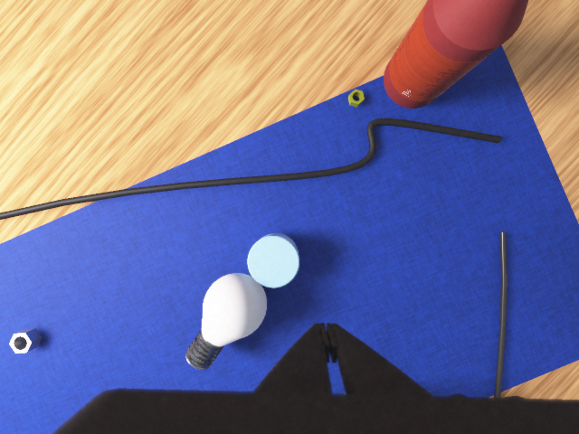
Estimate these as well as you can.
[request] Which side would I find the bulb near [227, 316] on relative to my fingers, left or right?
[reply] That's left.
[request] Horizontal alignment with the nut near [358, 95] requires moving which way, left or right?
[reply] Looks like right.
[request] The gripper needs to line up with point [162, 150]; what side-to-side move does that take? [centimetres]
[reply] Maybe 14.8 centimetres left.
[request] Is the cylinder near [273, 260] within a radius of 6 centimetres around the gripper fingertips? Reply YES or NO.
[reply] NO
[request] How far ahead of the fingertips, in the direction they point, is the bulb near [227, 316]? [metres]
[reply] That'd be 0.080 metres.
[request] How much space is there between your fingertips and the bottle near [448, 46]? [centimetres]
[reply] About 18.9 centimetres.
